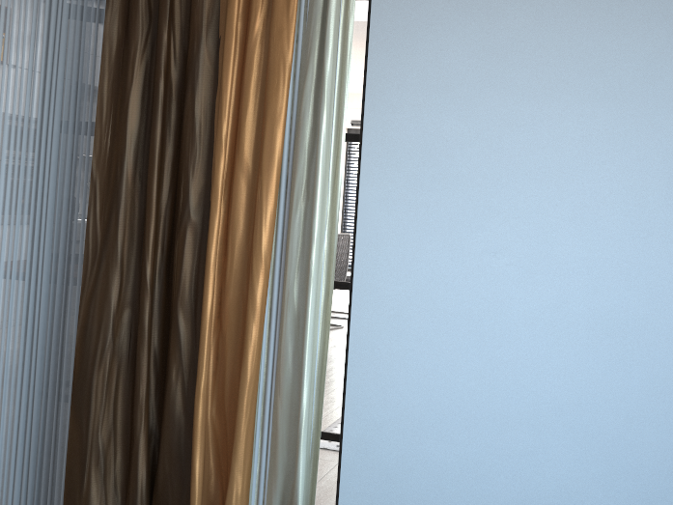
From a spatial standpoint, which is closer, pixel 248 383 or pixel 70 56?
pixel 248 383

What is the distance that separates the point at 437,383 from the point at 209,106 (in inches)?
45.1

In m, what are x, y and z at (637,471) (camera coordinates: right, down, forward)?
(0.87, 0.63, 2.51)

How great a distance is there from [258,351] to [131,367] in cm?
45

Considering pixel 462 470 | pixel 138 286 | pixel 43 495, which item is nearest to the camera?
pixel 462 470

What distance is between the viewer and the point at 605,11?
247 centimetres

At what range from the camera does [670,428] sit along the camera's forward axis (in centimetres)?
247

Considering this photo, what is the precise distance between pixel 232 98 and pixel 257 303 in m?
0.67

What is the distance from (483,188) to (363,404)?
0.78 meters

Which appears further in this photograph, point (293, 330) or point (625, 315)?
point (293, 330)

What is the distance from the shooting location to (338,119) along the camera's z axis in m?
2.68

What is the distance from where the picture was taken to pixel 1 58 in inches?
121

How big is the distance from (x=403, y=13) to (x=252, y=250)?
89cm

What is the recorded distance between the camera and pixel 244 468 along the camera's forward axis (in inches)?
107

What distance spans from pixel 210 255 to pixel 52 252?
67 cm

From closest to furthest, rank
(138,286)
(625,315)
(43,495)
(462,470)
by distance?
(625,315), (462,470), (138,286), (43,495)

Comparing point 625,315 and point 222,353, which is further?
point 222,353

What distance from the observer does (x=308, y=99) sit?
267 cm

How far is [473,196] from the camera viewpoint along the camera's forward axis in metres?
2.61

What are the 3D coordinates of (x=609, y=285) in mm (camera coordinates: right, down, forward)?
(804, 97, 2503)

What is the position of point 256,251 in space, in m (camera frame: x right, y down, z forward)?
(-0.25, 0.00, 2.68)

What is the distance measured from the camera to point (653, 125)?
2444mm

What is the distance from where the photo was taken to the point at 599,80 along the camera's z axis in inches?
97.8
